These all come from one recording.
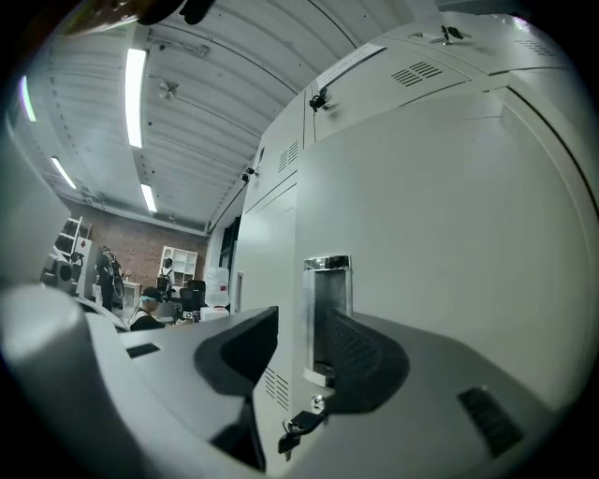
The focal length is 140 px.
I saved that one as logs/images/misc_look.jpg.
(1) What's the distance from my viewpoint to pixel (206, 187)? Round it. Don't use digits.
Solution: two hundred forty-eight centimetres
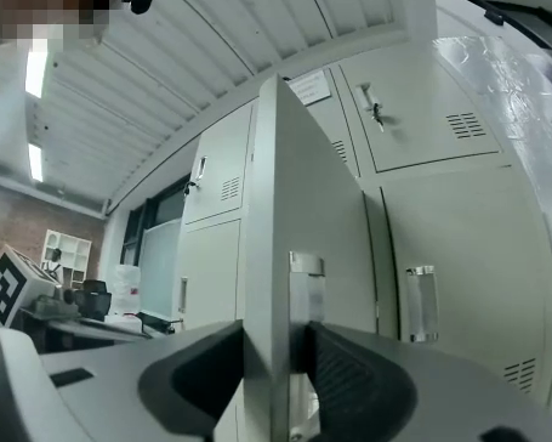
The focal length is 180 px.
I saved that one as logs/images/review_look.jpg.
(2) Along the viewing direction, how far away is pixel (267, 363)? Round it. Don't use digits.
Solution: eight centimetres
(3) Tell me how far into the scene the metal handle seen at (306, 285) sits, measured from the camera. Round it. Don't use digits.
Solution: ten centimetres
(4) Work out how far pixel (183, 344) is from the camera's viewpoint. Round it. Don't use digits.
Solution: six centimetres
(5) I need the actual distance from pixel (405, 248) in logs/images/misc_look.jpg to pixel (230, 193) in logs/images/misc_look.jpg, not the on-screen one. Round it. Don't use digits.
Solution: three hundred thirteen centimetres
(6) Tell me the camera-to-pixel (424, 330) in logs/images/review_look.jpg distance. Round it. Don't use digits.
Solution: twenty centimetres
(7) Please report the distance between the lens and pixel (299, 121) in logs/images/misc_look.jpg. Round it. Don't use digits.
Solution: thirty-one centimetres
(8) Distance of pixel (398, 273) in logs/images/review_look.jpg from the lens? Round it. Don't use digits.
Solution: twenty-four centimetres
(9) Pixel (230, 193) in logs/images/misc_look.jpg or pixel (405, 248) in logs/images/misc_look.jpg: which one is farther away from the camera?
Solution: pixel (230, 193) in logs/images/misc_look.jpg
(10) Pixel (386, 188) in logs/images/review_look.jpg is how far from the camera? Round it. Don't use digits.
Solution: twenty-nine centimetres
